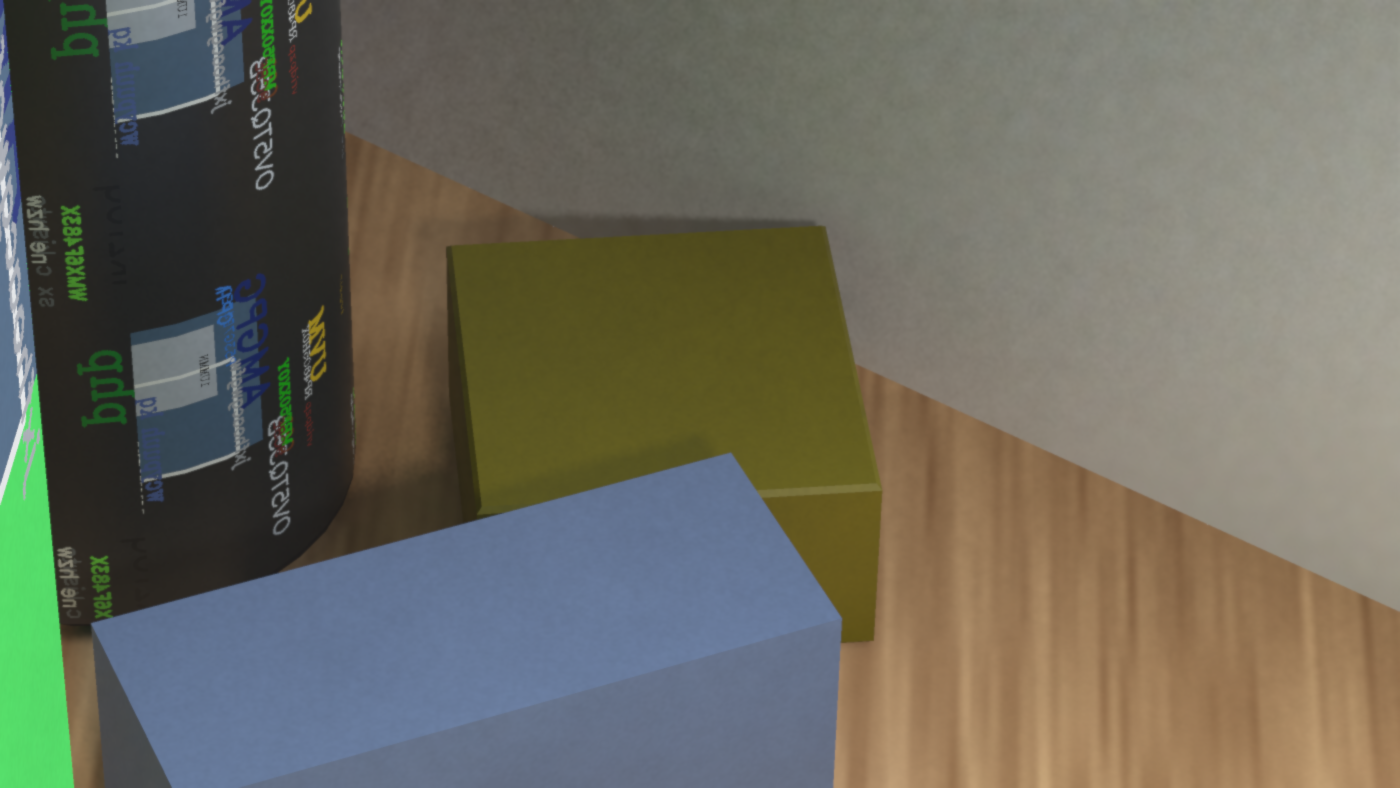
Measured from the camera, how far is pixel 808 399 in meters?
0.62

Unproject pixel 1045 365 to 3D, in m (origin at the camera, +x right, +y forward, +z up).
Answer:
(0.047, 0.648, 0.004)

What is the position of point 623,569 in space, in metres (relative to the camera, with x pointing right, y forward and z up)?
(-0.009, 0.572, -0.021)

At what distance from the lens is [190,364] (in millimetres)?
597

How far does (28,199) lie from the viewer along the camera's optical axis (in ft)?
1.89

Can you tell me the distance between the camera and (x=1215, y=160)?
61.0cm

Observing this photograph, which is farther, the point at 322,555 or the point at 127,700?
the point at 322,555

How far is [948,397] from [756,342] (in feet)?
0.14

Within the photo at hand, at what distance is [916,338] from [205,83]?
0.13m

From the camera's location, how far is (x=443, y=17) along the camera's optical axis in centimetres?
68.4

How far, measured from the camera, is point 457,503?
64.6cm

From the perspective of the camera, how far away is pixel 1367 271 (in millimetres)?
605

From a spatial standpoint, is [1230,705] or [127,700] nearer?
[127,700]

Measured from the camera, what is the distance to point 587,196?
686 mm

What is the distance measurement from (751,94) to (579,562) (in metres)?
0.10

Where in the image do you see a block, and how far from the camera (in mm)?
(668, 382), 624 mm

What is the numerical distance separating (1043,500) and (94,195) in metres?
0.14

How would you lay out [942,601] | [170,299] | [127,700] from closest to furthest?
[127,700], [170,299], [942,601]
